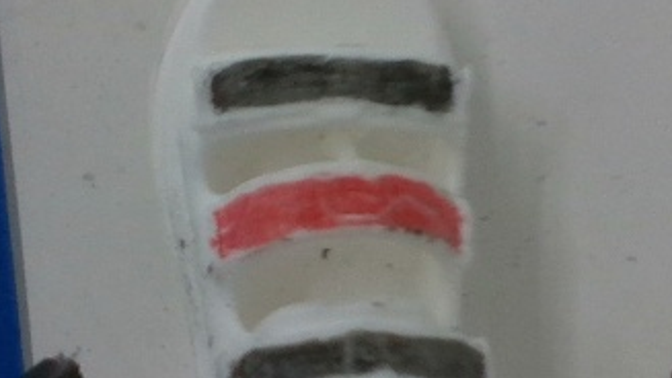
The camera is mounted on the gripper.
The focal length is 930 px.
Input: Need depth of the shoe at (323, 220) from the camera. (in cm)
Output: 14.8 centimetres.
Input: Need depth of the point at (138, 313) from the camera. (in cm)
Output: 17.7 centimetres.
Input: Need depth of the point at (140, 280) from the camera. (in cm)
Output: 17.6 centimetres.
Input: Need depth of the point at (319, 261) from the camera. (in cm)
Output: 15.7 centimetres.
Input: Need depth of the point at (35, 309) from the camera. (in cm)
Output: 17.3 centimetres.
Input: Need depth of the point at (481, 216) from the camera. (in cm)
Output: 18.8 centimetres.
